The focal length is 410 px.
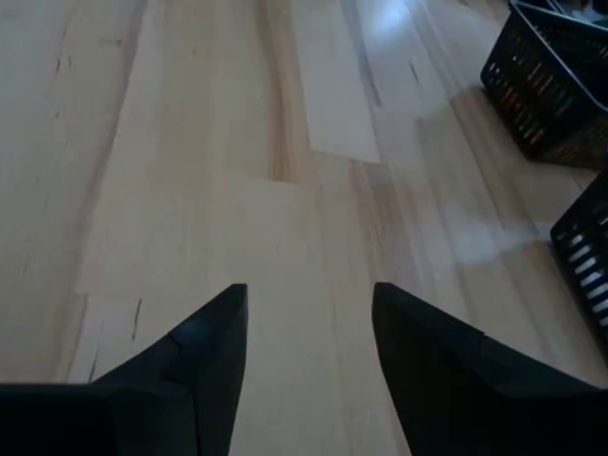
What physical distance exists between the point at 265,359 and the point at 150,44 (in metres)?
0.173

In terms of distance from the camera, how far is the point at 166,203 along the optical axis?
16.0 centimetres

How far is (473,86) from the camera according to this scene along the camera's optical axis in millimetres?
323

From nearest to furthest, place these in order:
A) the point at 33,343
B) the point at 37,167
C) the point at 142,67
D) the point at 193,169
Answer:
the point at 33,343
the point at 37,167
the point at 193,169
the point at 142,67

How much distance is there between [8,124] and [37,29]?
0.066m

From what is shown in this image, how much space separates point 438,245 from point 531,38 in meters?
0.166

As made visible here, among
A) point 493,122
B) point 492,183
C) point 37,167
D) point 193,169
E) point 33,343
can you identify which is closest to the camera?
point 33,343

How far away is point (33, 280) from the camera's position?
12.5 cm

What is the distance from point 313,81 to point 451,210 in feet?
0.360

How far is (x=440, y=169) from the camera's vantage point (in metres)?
0.245

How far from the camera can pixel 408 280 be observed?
0.611 feet

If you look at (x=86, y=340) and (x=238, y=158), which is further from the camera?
(x=238, y=158)

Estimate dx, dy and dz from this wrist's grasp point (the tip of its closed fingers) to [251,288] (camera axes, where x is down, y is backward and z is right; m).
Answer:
(0.004, -0.044, -0.022)

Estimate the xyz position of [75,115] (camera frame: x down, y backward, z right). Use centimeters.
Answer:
(-4.8, -16.6, -9.8)

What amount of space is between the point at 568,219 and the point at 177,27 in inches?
9.41

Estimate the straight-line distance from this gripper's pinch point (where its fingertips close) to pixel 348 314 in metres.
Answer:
0.059

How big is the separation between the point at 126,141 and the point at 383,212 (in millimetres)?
124

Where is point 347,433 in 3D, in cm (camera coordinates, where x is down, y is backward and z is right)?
(6.9, -13.8, 1.4)

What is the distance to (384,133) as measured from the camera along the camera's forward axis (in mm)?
243

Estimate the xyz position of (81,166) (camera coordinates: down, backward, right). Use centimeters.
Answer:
(-2.4, -15.4, -8.8)

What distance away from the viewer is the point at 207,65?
0.716 ft

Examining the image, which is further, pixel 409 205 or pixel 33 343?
pixel 409 205

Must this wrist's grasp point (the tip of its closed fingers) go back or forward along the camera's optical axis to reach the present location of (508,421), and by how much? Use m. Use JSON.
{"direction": "back", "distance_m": 0.054}

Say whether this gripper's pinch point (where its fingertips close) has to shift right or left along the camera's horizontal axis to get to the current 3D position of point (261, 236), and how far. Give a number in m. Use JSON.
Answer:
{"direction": "left", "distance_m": 0.019}

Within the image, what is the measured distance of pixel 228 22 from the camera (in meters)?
0.250

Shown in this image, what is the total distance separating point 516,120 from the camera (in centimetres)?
29.2

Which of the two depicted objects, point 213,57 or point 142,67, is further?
point 213,57
